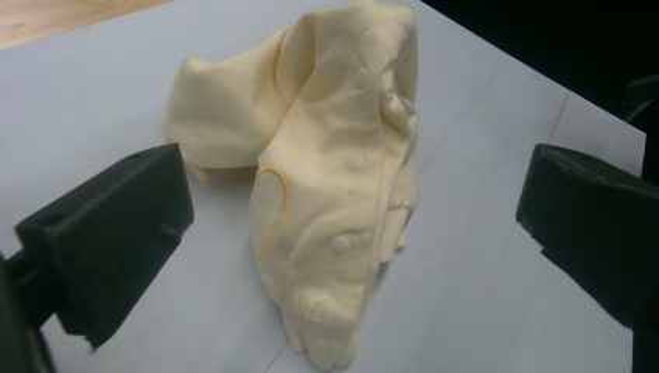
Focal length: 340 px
Prompt: How far is point (134, 268) from me, looking through this camera?
Response: 2.6 inches

Prompt: How much distance separates the camera from point (331, 209)?
Response: 6.4 inches

Prompt: I'd like to know the distance between point (260, 28) and point (572, 350).
Response: 15.6 inches

